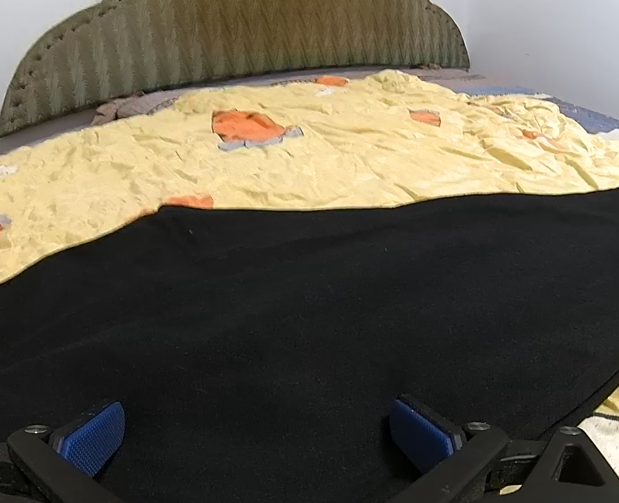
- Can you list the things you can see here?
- There is a bed with a headboard, a yellow patterned cover, a black cloth, pale walls and a gripper with blue pads.
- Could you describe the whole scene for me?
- A bed stands against pale walls, with a wrinkled yellow cover that has orange and grey patches. A large black cloth is spread over the nearer part of the bed. Two gripper fingers with blue pads reach in from the bottom of the view.
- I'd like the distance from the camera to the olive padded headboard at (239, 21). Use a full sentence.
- The distance between the lens and the olive padded headboard at (239, 21) is 128.8 cm.
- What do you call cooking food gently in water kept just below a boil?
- Simmering
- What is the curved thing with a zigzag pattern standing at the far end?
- A headboard
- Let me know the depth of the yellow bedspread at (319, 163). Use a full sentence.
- From where the picture was taken, the yellow bedspread at (319, 163) is about 39.1 cm away.
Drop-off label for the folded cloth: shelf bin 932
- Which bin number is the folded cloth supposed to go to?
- Bin 932
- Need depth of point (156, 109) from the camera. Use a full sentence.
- Point (156, 109) sits 93.3 cm from the camera.
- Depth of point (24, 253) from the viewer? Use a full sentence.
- Measured from the camera, point (24, 253) is 26.0 cm away.
